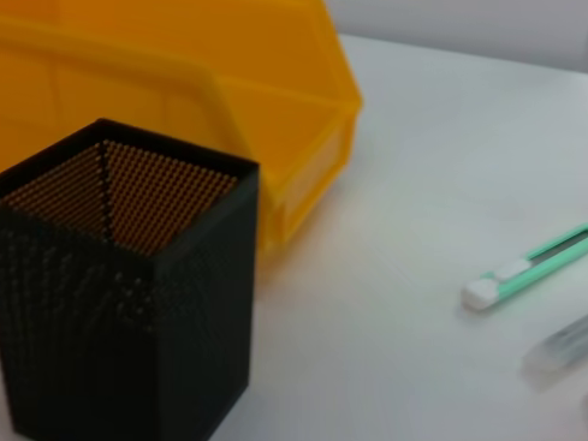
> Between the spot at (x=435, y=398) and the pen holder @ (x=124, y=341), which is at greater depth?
spot at (x=435, y=398)
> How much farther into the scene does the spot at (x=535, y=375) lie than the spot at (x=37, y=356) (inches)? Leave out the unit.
3.5
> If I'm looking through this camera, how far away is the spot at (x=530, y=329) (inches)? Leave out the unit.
14.5
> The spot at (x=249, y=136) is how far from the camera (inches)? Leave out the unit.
18.4
